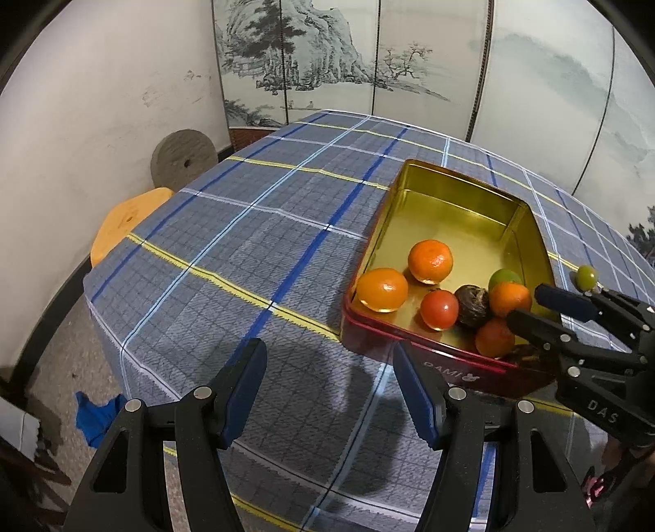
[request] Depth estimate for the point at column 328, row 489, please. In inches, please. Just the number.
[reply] 4.5
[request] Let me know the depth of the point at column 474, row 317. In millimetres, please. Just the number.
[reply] 172
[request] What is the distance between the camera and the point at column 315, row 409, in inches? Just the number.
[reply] 6.0
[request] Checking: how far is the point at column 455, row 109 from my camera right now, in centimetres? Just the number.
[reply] 68.7
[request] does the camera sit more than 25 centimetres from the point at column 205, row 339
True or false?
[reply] false
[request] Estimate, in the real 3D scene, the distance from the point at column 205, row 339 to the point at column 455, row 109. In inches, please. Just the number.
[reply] 39.9
